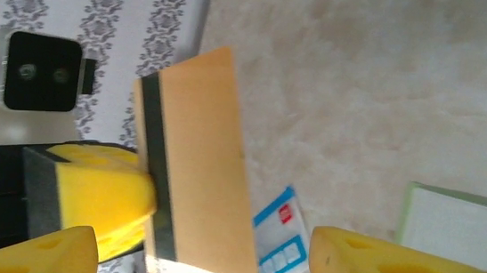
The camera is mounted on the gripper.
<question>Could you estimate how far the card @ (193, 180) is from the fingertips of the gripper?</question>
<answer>Around 3.1 cm</answer>
